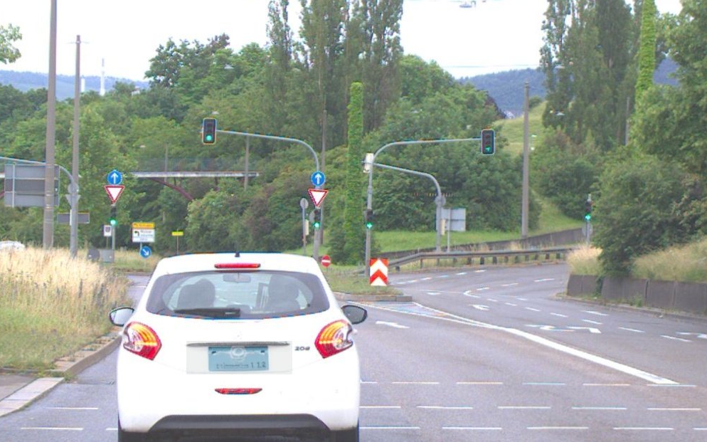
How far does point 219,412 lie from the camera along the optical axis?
15648 mm

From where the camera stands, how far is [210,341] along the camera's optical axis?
15.7 metres

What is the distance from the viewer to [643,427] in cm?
1977

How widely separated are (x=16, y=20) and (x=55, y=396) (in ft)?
92.4

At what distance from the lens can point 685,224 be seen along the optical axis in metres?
78.3

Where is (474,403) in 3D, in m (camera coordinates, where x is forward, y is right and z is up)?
(22.64, 1.12, -1.68)

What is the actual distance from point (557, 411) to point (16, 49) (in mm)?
30514

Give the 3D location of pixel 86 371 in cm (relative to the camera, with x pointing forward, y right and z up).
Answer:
(2664, -293, -164)

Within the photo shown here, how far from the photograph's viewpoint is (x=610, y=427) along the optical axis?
64.8 feet

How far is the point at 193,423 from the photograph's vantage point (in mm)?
15670

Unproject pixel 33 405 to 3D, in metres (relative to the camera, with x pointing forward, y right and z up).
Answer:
(22.15, -2.93, -1.67)

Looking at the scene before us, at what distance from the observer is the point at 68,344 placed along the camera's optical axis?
30287 millimetres

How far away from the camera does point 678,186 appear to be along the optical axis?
7863 cm

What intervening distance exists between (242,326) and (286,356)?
1.14ft

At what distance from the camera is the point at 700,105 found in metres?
61.6
